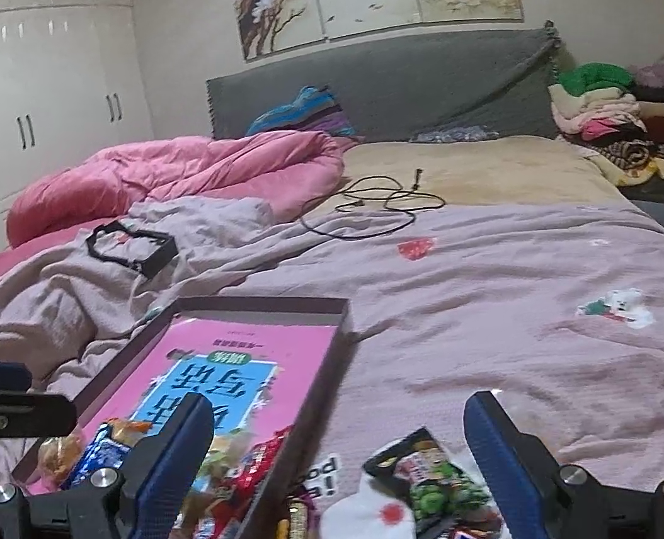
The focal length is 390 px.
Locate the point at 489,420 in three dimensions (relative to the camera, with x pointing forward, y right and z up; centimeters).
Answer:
(9.3, 4.3, -4.1)

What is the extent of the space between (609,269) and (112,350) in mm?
616

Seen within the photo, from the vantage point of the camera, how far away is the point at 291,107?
6.876 feet

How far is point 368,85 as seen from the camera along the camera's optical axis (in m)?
2.000

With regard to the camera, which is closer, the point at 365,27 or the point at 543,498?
the point at 543,498

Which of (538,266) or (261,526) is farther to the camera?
(538,266)

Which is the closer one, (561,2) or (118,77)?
(561,2)

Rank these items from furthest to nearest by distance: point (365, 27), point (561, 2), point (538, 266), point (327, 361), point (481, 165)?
point (365, 27) > point (561, 2) > point (481, 165) > point (538, 266) > point (327, 361)

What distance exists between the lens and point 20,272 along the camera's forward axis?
42.2 cm

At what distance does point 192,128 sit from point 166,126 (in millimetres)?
275

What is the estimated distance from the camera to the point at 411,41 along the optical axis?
73.84 inches

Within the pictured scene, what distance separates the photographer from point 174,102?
2.649 metres

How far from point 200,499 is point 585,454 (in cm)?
25.0

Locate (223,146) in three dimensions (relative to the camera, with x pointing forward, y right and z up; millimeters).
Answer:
(1116, -331, 380)

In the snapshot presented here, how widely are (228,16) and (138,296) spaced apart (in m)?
2.572

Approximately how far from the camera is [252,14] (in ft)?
7.168

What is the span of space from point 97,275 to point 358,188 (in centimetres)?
70.8

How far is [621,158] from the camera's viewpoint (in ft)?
3.821

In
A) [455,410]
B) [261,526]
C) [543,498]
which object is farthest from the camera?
[455,410]

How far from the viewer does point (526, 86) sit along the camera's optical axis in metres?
1.677

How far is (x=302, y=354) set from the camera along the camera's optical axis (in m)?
0.361

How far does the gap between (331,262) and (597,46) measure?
2.175 m

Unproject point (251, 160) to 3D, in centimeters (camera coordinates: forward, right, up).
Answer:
(102.6, -22.4, 30.3)
